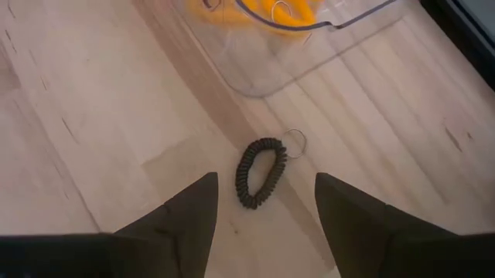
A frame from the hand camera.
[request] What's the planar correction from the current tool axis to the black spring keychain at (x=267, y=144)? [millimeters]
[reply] 8 millimetres to the right, 21 millimetres down
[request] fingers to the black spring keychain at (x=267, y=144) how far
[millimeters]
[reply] 104 millimetres
